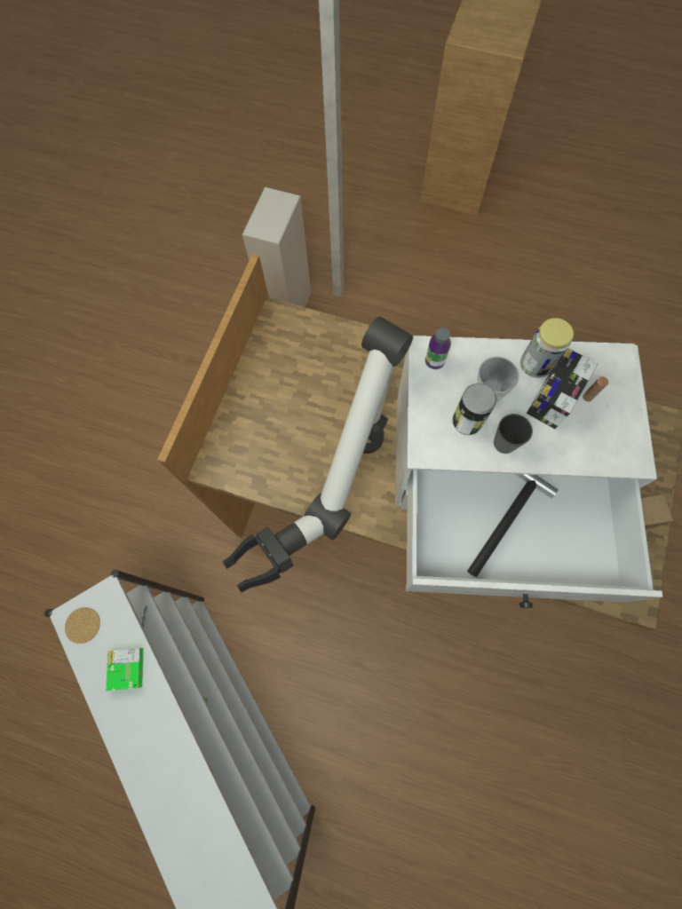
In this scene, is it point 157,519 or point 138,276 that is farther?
point 138,276

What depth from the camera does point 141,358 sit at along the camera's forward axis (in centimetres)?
253.1

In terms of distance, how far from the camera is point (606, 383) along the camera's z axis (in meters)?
1.107

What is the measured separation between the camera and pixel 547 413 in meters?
1.123

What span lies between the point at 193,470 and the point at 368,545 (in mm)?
960

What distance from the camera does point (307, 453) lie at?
150.3 centimetres

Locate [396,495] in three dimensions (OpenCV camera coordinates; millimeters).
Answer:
(145, 108, 1415)

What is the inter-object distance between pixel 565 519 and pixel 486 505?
18.3 centimetres

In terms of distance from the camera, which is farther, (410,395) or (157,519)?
(157,519)

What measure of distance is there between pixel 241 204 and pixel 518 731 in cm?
272.7

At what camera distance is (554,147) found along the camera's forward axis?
9.566 feet

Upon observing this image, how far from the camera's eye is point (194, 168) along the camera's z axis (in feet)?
9.544

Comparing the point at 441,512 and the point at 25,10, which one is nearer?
the point at 441,512

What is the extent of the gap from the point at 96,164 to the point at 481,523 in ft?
9.569

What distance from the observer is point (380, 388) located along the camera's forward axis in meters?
1.114

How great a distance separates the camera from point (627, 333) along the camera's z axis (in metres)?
2.534

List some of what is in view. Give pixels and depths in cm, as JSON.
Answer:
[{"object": "jar", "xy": [546, 347], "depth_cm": 108.8}, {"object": "box", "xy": [562, 389], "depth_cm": 109.6}]

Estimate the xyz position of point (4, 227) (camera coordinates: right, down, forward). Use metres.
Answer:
(-1.736, -1.172, 2.797)
